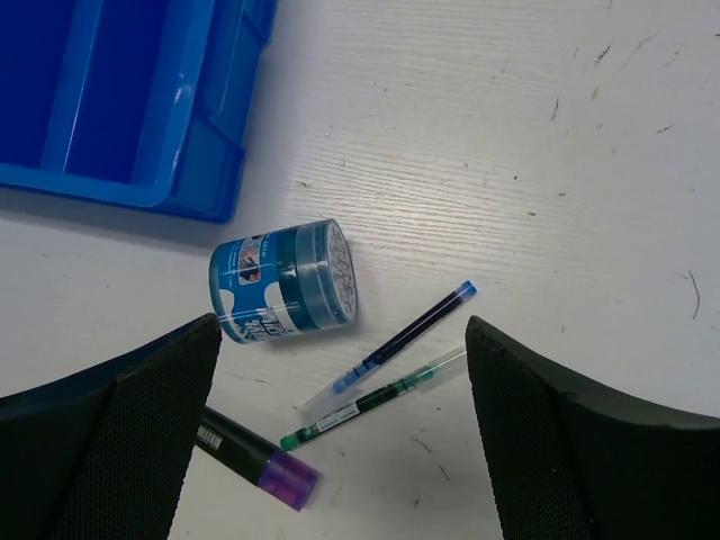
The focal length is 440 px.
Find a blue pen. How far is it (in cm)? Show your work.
Location: (333, 396)
Opposite edges: (304, 419), (475, 289)
Apparent size = sqrt((475 - 304)**2 + (419 - 289)**2) = 215 px
Actual size ~ 13.9 cm
Depth = focal length * actual size / apparent size = 440 * 13.9 / 215 = 28.4 cm
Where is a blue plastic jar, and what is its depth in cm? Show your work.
Location: (281, 284)
Opposite edges: (271, 232), (293, 335)
Apparent size = sqrt((293 - 271)**2 + (335 - 232)**2) = 105 px
Actual size ~ 6.0 cm
Depth = focal length * actual size / apparent size = 440 * 6.0 / 105 = 25.1 cm
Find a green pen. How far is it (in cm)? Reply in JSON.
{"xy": [448, 366], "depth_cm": 27.8}
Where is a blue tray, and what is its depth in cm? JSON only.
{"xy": [126, 95], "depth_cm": 30.5}
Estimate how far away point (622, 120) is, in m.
0.268
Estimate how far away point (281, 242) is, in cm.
24.5
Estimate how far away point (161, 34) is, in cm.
32.8
